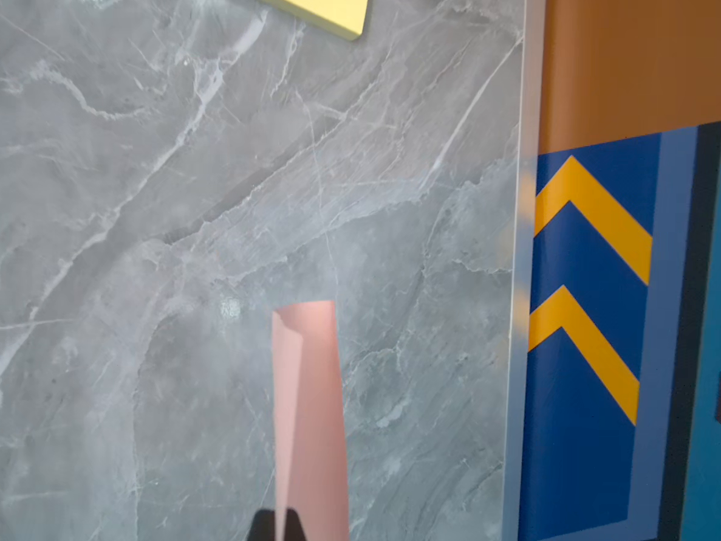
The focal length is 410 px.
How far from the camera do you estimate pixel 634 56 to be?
288 mm

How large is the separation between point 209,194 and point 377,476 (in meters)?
0.182

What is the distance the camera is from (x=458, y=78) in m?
0.261

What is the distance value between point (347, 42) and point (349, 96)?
0.079 feet

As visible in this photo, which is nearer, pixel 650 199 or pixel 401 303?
pixel 401 303

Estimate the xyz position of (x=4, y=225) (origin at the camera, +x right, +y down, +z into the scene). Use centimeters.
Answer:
(-13.7, -1.7, 13.4)

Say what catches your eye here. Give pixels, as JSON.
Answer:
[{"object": "thin pink paper page", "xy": [314, 419]}]

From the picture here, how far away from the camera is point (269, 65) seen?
19.3 cm

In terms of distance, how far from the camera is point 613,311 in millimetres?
303

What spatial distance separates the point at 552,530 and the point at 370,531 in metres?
0.172

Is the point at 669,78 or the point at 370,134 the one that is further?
the point at 669,78

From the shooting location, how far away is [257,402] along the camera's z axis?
200 mm

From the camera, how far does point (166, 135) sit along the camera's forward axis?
16.7cm

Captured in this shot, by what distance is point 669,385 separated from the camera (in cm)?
27.9

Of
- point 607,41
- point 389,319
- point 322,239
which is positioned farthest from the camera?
point 607,41

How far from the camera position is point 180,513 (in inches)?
7.06

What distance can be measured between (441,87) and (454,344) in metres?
0.143

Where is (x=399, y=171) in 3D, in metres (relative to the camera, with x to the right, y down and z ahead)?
(0.019, -0.051, 0.241)
